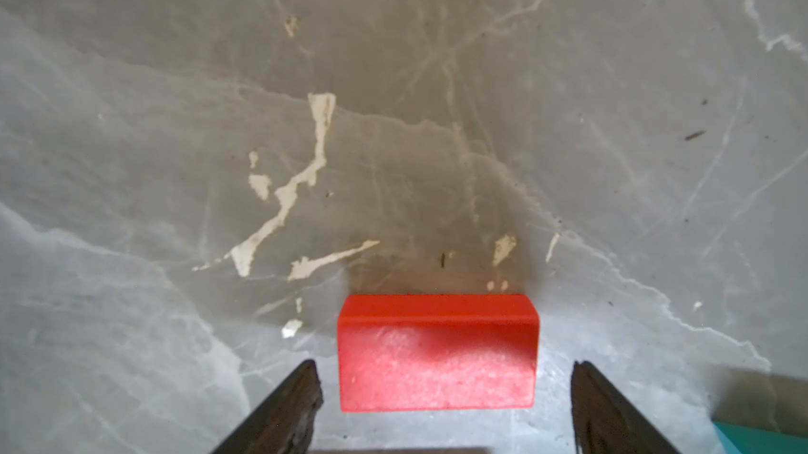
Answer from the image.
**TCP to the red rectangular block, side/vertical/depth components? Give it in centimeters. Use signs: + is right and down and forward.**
-0.3, -0.7, +0.4

